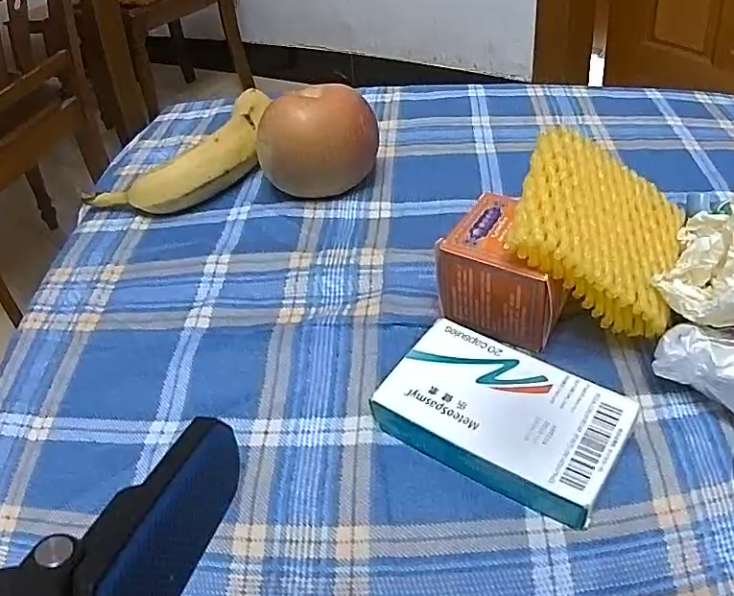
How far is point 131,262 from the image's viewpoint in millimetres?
327

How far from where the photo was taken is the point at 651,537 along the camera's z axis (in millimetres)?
177

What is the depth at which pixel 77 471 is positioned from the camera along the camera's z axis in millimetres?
227

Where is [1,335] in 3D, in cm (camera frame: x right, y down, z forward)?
(-83.2, 9.8, 114.3)

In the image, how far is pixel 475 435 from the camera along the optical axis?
201 millimetres

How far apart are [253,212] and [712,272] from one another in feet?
0.828

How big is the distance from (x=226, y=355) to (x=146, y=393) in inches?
1.67

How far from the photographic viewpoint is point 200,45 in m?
1.962

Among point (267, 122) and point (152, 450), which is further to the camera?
point (267, 122)

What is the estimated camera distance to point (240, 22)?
1851 millimetres

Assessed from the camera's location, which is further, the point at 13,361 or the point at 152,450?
the point at 13,361

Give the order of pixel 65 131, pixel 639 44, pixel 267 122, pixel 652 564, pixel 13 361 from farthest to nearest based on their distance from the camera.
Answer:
pixel 639 44 > pixel 65 131 > pixel 267 122 > pixel 13 361 > pixel 652 564

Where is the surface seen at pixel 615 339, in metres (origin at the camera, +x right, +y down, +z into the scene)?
(0.109, 0.020, 0.245)

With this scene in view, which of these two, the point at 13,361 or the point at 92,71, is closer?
the point at 13,361

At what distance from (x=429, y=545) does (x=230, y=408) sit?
102 millimetres

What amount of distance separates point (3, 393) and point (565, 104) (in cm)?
42.8

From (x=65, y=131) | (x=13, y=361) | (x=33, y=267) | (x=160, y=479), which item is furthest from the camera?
(x=33, y=267)

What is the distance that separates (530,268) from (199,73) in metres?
2.134

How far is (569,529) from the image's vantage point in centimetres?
18.7

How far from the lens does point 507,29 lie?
1.398m

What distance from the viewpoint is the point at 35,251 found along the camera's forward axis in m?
1.344

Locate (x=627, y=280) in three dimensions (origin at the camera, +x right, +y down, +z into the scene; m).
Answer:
(0.100, -0.006, 0.213)

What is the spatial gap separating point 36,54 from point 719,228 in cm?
109.9
